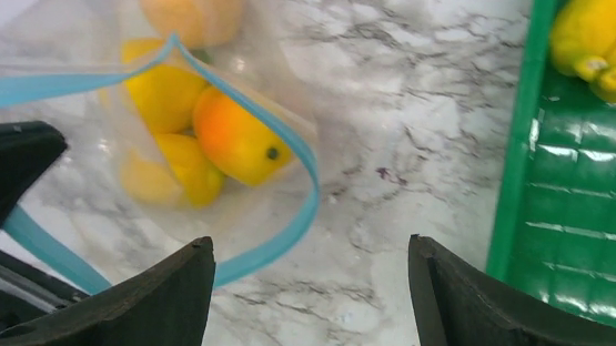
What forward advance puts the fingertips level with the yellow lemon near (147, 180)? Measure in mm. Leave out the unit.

133

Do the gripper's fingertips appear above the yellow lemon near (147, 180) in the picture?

no

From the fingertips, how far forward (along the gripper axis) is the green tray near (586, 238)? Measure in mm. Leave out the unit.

79

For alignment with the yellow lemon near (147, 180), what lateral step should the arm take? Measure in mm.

129 to the left

